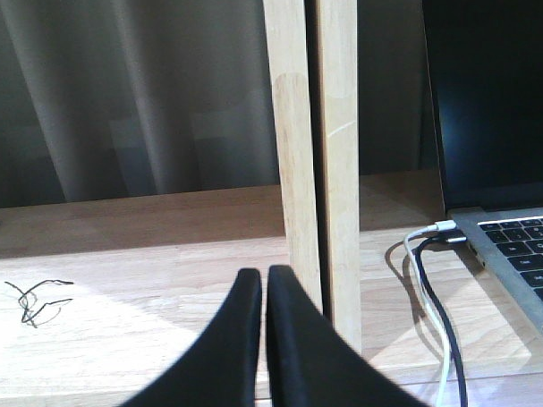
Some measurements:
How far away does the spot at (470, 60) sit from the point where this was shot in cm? 44.2 cm
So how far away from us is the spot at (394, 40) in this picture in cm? 55.0 cm
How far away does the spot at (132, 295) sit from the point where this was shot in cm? 39.0 cm
